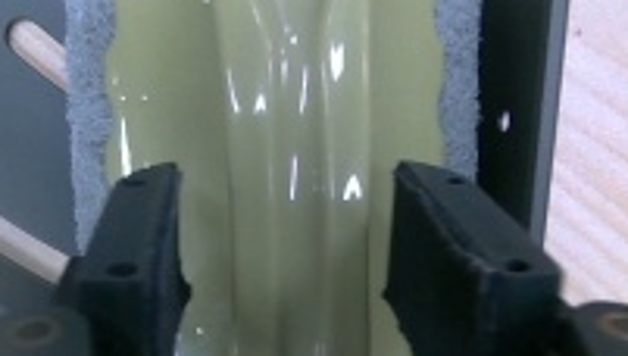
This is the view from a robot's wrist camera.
Input: How much further away from here is the point at x=70, y=213 than the olive-green scrubber @ x=276, y=38 (cm)?
Output: 5.9 centimetres
Input: How far is the point at x=223, y=323 from where the picture was taken (cm)?
Output: 10.0 centimetres
Input: Depth check: which is nearer the camera, the point at x=464, y=136 or the point at x=367, y=242?
Output: The point at x=367, y=242
Input: What depth would a depth sensor at the camera report for the point at x=335, y=45 (cm)?
Output: 9.4 centimetres
